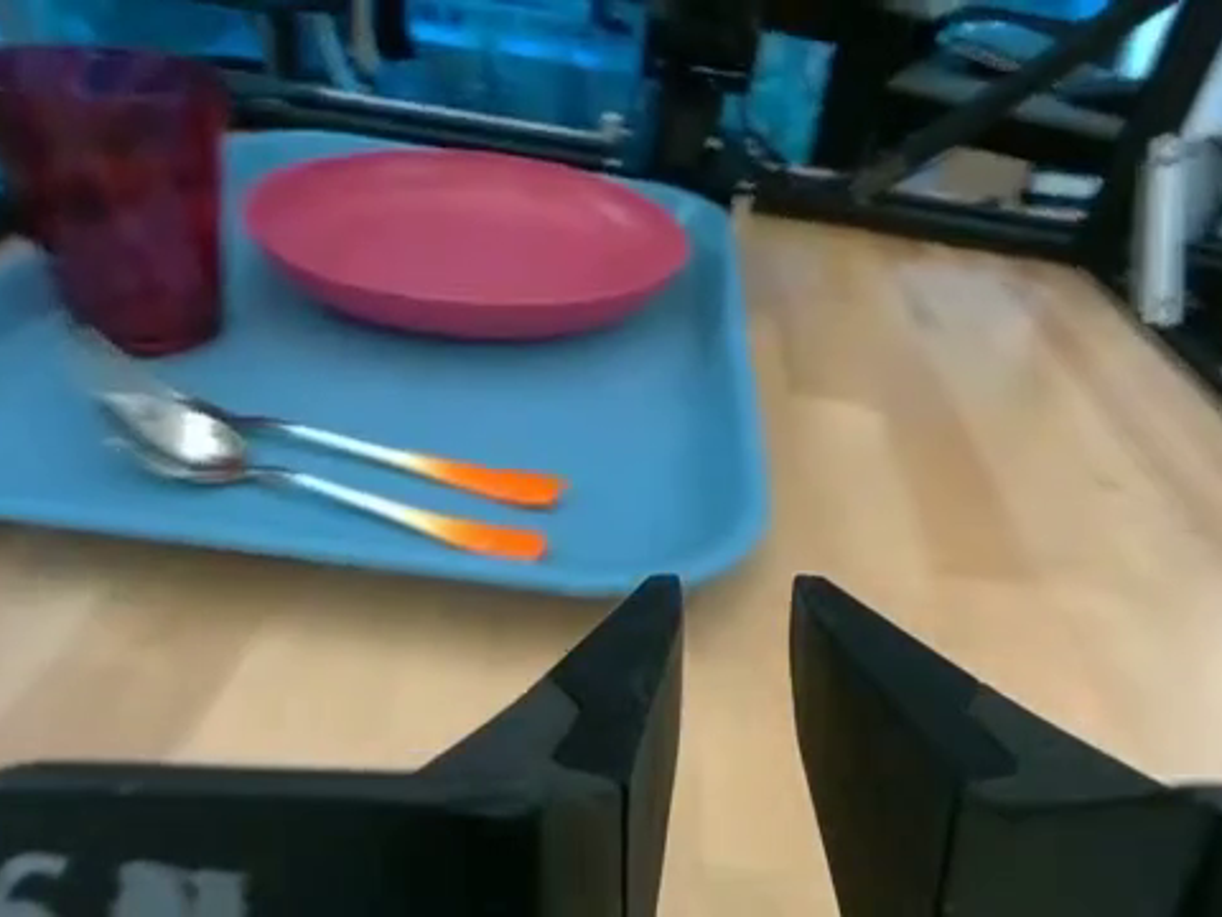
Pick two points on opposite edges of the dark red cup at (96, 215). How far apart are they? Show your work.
Actual span ≈ 12.1 cm
Edge pixels: (96, 49), (96, 327)
Span in the image = 327 - 49 = 278 px
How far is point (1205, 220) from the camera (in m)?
0.721
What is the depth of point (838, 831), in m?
0.084
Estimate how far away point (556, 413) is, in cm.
38.2
